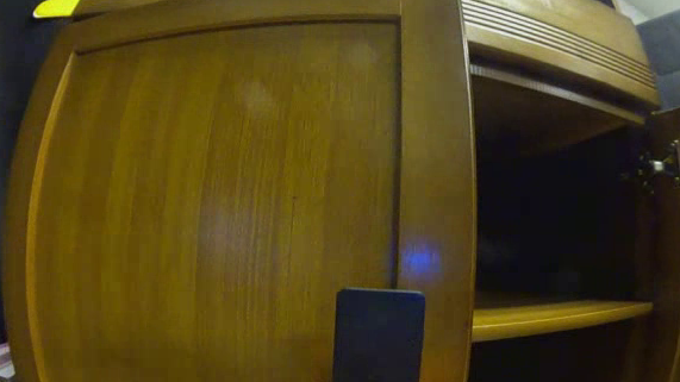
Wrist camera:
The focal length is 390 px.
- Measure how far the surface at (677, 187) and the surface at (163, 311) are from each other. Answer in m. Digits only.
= 0.431
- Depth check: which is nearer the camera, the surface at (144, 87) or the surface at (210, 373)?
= surface at (210, 373)
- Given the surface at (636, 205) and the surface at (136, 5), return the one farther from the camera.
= surface at (636, 205)
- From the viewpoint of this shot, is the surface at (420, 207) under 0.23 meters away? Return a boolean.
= true
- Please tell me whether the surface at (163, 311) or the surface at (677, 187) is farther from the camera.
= surface at (677, 187)
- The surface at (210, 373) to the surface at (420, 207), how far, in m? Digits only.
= 0.136
